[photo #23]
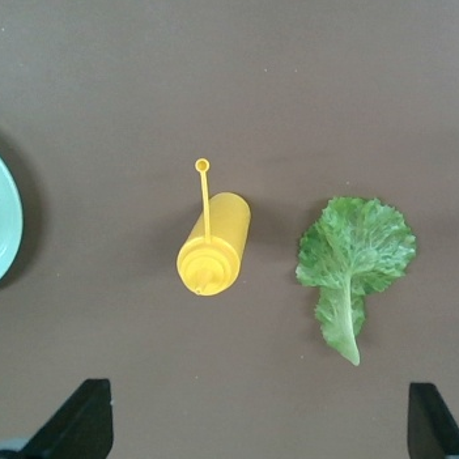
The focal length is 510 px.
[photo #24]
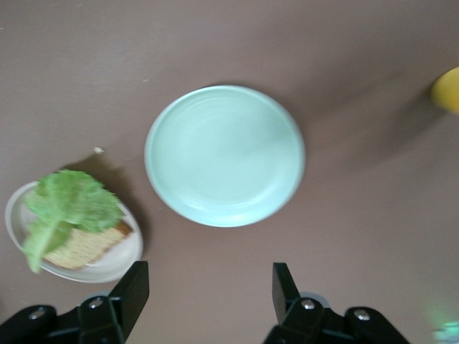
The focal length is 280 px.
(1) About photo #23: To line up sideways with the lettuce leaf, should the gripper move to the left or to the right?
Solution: Right
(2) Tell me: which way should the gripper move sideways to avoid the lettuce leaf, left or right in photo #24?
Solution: Right
